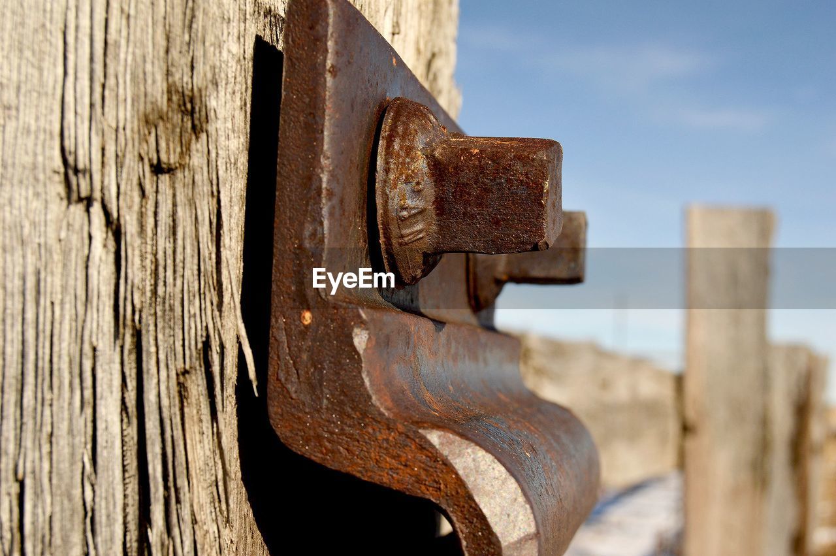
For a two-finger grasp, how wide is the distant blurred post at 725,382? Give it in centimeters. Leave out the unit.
23.0
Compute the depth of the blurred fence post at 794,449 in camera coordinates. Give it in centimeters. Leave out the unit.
341.5
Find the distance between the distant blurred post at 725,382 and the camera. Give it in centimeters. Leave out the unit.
316.9
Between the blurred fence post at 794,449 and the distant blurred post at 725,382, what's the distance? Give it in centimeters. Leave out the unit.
42.0
